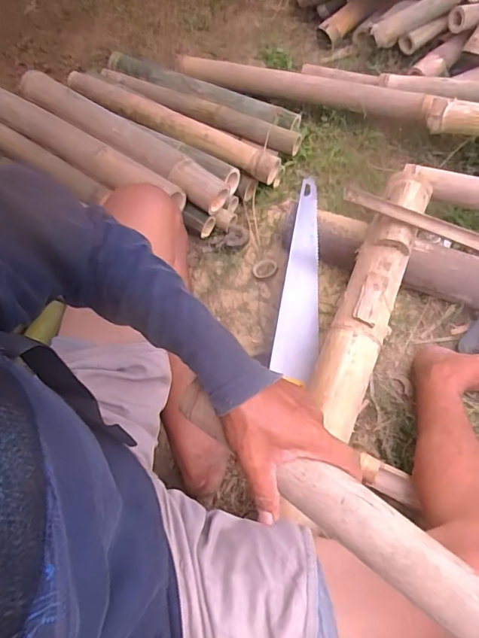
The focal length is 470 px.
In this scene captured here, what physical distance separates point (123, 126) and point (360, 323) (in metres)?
0.741

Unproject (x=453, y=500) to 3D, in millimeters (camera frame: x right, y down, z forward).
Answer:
(268, 228, 592)

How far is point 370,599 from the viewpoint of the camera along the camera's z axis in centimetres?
50.6

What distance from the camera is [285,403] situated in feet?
1.363

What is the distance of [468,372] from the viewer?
816mm

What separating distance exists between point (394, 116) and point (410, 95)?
6.3 cm

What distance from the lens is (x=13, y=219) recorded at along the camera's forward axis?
1.102 feet

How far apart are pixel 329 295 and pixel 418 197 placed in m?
0.264

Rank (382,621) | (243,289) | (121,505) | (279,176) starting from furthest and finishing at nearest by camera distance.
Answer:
(279,176) > (243,289) > (382,621) > (121,505)

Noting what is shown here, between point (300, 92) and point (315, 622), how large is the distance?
1.230m

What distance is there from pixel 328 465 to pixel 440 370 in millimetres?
501

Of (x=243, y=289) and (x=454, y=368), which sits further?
(x=243, y=289)

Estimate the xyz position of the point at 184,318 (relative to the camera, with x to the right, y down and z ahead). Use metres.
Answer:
(-0.050, 0.000, 0.434)

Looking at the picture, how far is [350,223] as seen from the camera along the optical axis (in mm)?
992

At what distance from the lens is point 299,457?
41.8 cm

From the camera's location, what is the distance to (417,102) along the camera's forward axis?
1176 millimetres

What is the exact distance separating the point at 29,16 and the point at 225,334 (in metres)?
1.830

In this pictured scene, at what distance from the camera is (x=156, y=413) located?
66.4cm

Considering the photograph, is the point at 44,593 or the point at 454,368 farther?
the point at 454,368

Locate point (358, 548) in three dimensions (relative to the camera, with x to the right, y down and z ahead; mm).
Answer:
(100, 191, 393)

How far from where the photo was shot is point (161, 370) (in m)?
0.652

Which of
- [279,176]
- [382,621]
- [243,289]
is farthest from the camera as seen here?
[279,176]
